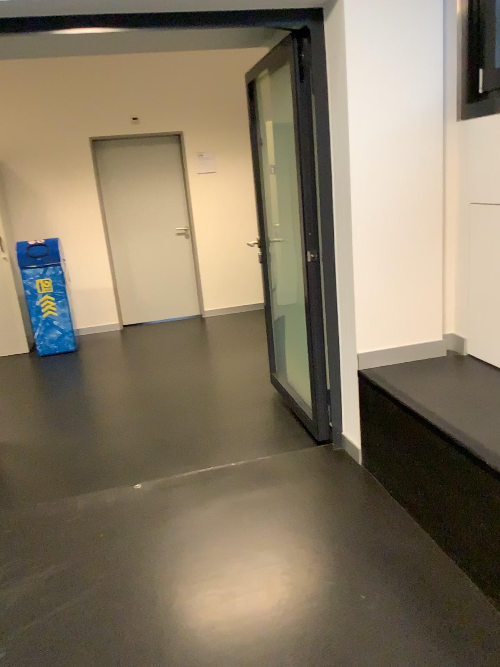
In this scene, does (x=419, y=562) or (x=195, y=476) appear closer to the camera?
(x=419, y=562)

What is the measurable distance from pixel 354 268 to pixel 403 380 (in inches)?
21.0

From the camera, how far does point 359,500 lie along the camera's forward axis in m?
2.38

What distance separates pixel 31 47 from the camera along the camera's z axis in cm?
255

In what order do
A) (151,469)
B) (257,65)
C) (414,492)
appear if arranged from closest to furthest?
(414,492), (151,469), (257,65)

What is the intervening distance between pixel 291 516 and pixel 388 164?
5.08 ft

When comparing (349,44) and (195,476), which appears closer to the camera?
(349,44)

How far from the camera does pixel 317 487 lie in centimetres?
252

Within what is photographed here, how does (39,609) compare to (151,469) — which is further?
(151,469)

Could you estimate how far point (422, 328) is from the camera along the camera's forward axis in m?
2.63

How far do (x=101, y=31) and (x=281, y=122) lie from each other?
4.12ft

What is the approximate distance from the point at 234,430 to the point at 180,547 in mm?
1135

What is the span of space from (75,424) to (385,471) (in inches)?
81.9

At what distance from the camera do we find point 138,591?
196cm

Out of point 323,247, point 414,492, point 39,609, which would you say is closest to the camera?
point 39,609

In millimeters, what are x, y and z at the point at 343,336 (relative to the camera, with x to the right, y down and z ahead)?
(451, 47, 2623)

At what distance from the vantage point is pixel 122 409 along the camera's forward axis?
12.4ft

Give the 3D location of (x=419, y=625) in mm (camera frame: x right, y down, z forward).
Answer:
(529, 929, 1714)

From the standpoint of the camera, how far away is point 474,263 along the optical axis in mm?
2518

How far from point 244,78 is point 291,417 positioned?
2084 mm

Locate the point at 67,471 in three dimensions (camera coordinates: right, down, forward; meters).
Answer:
(-0.96, 0.77, 2.93)

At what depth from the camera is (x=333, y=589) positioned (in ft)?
6.22

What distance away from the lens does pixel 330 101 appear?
7.70 feet
